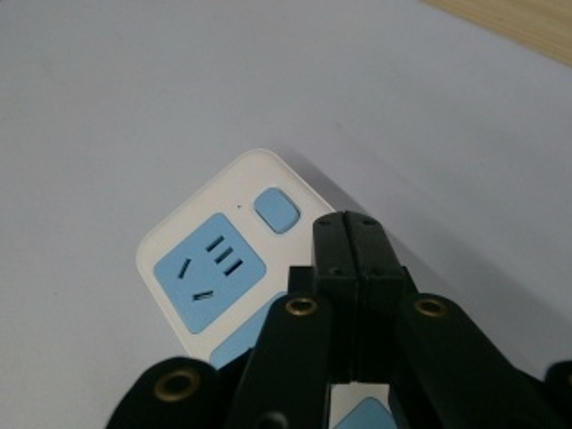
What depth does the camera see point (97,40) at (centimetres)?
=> roughly 27.8 cm
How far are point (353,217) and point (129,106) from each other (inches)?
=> roughly 7.3 in
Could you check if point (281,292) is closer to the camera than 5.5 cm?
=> no
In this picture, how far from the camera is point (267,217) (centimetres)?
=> roughly 14.3 cm
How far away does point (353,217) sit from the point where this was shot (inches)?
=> roughly 4.2 in
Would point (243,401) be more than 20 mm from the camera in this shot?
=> yes
